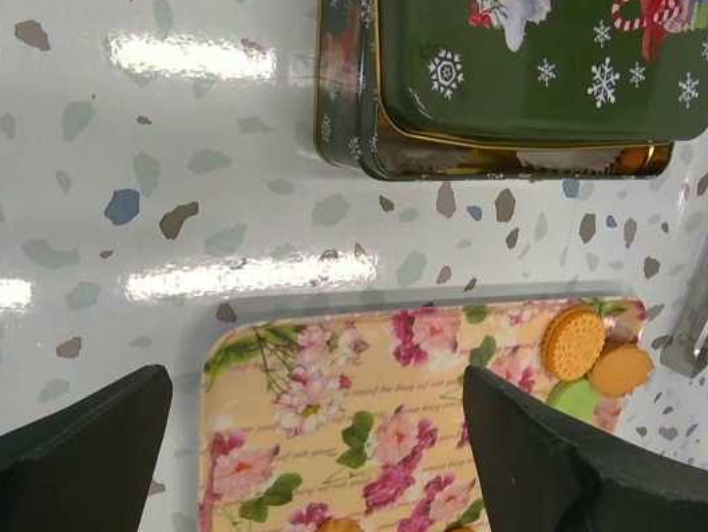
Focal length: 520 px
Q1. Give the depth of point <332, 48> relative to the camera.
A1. 20.8 cm

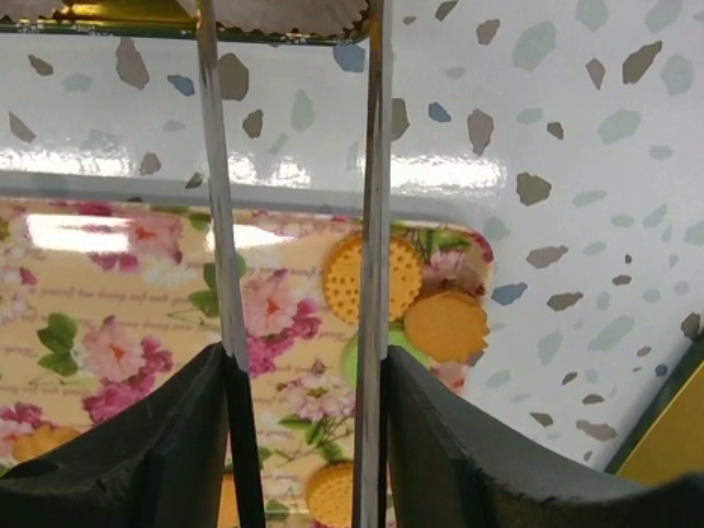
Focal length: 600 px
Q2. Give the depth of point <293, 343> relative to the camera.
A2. 30.1 cm

